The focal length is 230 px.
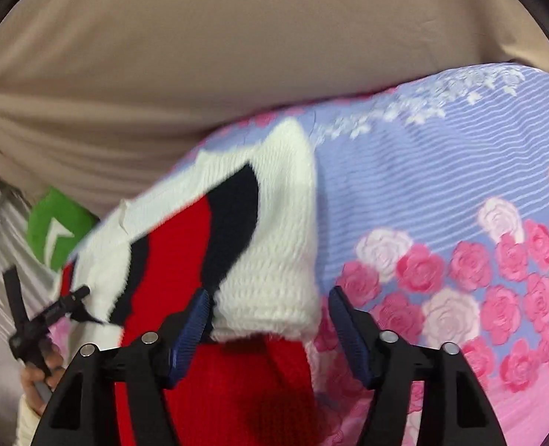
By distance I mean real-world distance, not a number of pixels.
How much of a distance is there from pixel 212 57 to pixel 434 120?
22.7 centimetres

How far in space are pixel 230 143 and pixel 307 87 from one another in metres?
0.124

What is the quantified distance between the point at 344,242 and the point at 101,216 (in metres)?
0.641

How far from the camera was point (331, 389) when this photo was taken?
4.03 inches

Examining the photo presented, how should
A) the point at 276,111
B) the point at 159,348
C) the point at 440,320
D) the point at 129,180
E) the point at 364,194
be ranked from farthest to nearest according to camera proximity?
the point at 129,180, the point at 276,111, the point at 364,194, the point at 440,320, the point at 159,348

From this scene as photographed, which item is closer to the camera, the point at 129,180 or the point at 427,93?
the point at 427,93

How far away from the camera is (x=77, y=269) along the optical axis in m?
0.348

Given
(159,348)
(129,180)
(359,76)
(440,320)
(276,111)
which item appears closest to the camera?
(159,348)

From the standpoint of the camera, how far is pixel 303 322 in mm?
110

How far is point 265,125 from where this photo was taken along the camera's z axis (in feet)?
0.890

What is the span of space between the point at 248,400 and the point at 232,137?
0.293m

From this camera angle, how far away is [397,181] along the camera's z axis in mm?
149

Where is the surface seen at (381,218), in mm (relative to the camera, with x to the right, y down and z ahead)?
(73, -4, 144)

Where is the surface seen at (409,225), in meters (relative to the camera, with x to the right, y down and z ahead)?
(0.088, 0.001, 0.131)

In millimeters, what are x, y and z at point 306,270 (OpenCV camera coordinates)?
(18, 26, 125)

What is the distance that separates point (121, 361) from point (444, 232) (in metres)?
0.178

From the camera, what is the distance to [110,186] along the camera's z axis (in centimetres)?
42.3

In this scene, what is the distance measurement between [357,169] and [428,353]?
14.5 cm

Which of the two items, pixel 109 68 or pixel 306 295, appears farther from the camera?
pixel 109 68

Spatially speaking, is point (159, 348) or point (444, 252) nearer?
point (159, 348)

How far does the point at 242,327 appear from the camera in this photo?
114 millimetres

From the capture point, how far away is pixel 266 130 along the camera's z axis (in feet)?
0.873

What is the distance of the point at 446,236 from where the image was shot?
0.114 m
